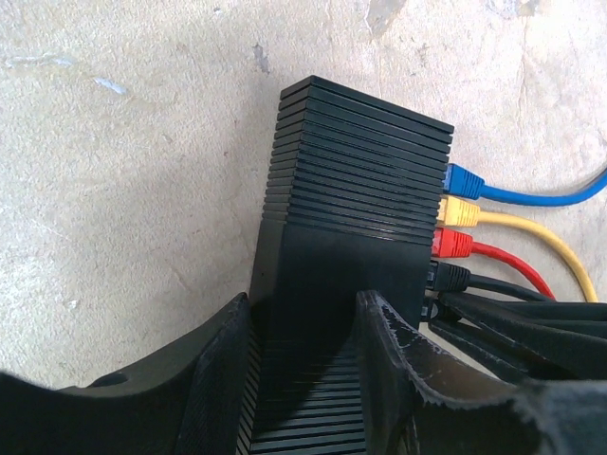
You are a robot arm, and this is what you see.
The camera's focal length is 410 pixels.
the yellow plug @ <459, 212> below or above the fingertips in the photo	above
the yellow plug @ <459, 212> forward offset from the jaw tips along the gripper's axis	4.7 cm
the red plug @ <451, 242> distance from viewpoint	18.2 cm
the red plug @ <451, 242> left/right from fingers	6.1 cm to the right
